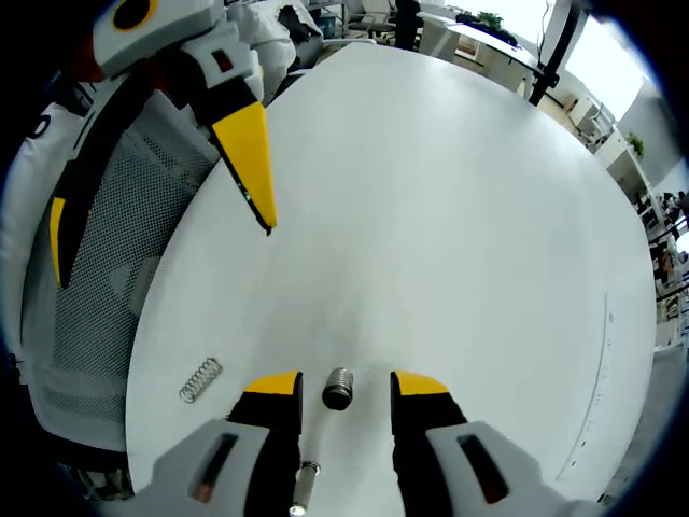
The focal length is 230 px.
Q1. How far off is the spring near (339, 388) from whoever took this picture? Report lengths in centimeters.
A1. Around 9.9 centimeters.

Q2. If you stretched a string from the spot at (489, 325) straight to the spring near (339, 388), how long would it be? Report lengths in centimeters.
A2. My estimate is 13.7 centimeters.

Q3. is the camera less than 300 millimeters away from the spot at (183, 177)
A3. Yes

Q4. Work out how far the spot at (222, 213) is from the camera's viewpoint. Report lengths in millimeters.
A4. That's 190 millimeters.

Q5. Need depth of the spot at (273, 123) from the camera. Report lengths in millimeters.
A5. It's roughly 229 millimeters from the lens.

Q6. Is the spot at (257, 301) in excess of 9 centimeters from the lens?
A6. Yes

